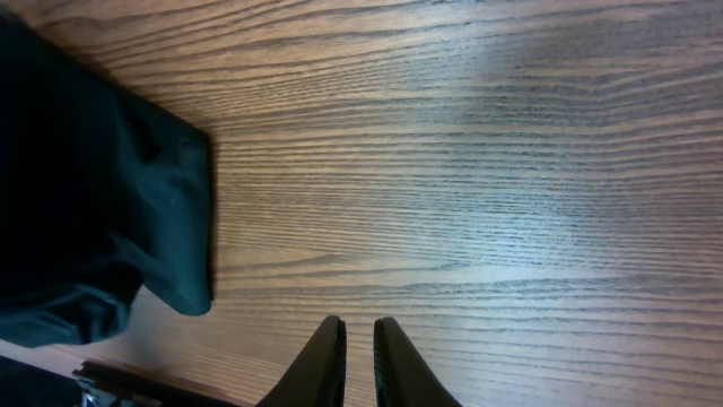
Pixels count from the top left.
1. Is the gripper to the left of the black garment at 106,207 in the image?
no
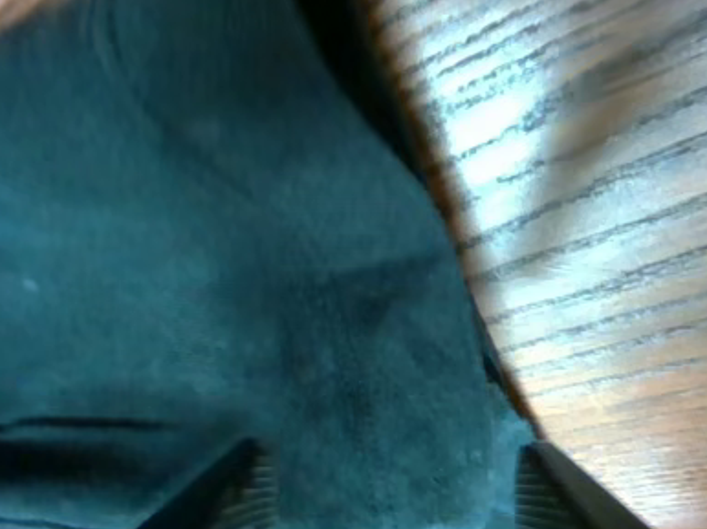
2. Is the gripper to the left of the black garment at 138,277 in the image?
no
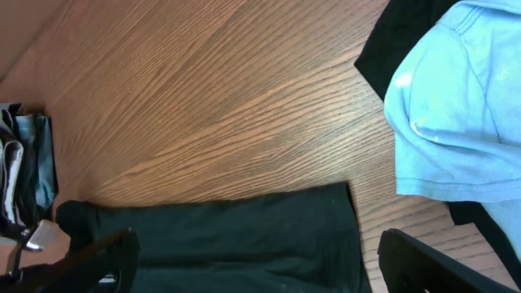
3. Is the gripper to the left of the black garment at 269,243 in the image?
yes
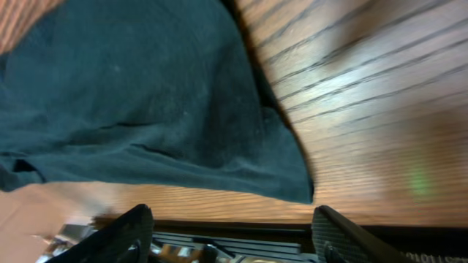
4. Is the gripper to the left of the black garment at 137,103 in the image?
no
